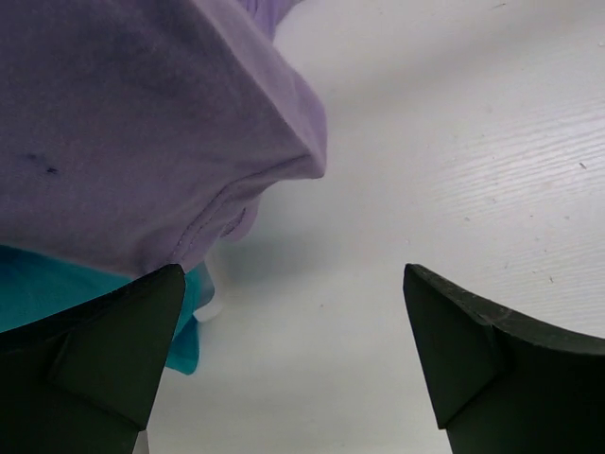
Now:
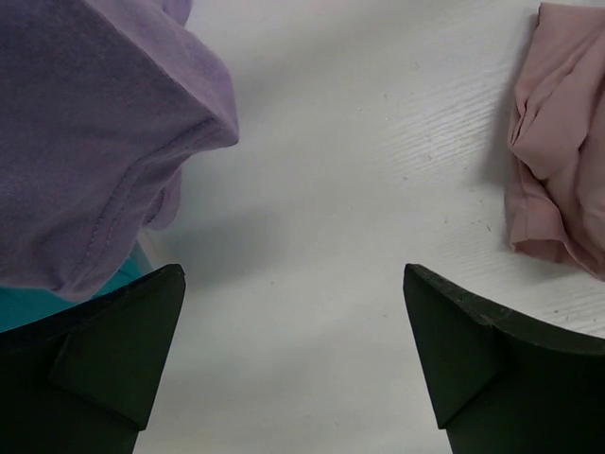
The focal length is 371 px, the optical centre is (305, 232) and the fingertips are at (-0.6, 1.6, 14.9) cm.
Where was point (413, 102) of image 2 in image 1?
[483, 145]
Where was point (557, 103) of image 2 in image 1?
out of view
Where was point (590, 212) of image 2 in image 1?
out of view
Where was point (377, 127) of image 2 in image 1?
[443, 165]
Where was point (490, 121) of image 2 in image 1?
[562, 171]
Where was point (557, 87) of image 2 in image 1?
out of view
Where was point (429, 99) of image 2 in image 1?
[500, 143]
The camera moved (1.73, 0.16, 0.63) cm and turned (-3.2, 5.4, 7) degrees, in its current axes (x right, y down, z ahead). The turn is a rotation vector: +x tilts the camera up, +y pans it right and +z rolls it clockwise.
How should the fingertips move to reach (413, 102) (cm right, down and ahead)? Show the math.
Same point in image 1: (483, 145)
Lens distortion: small
With the camera's turn undone = (483, 145) rotated by (3.2, -5.4, -7) degrees = (432, 108)
Shift in x = 432 - 413 = 19 px
Pixels from centre = 432 - 305 = 127 px
Depth = (focal length * move right - pixels from centre * move ahead) / shift = (371 * 1.73 - 127 * 0.63) / 19 = (641.83 - 80.01) / 19 = 561.82 / 19 = 29.6 cm
Right of the camera = (x - centre x) * depth / focal length = (413 - 305) * 29.6 / 371 = 8.6 cm
Down from the camera = (y - centre y) * depth / focal length = (102 - 232) * 29.6 / 371 = -10.4 cm
Offset = (right, down, depth) - fingertips = (8.6, -10.4, 29.6) - (-0.6, 1.6, 14.9) = (9.2, -12.0, 14.7) cm
Would the fingertips close on that exact spot? no
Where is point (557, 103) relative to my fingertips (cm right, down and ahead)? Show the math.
Same point in image 1: out of view, so can't triangulate
Estimated depth ≈ 22.7 cm
Right of the camera ≈ 15.6 cm
Down from the camera ≈ -8.0 cm
Offset = (right, down, depth) - fingertips = (15.6, -8.0, 22.7) - (-0.6, 1.6, 14.9) = (16.2, -9.6, 7.8) cm
Would the fingertips close on that exact spot? no
